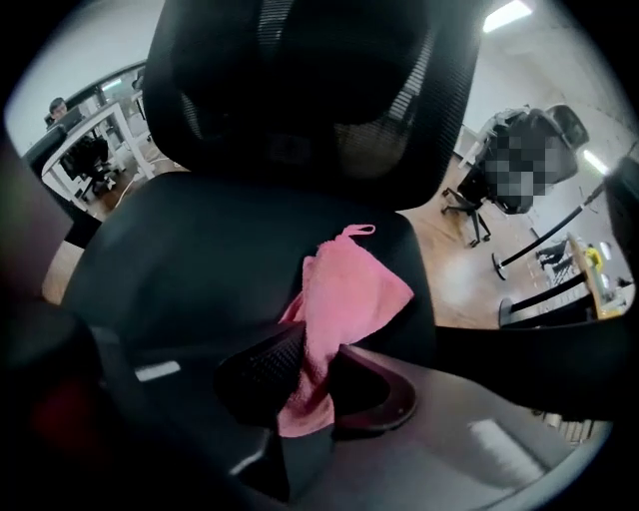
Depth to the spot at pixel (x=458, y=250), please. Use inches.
33.6
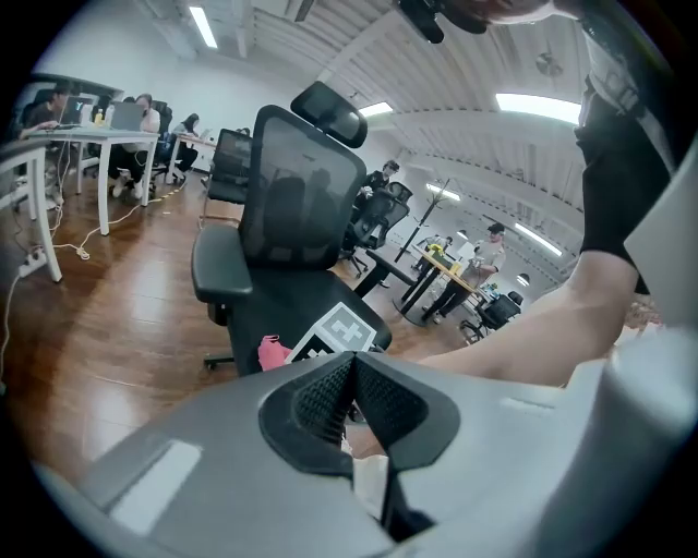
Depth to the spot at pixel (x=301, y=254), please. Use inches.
24.4
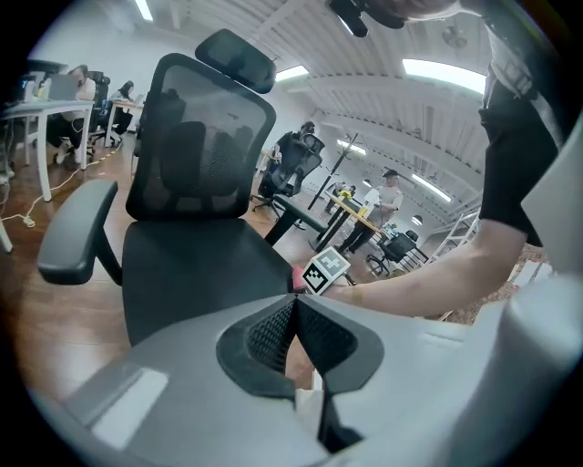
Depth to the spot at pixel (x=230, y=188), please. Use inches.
19.5
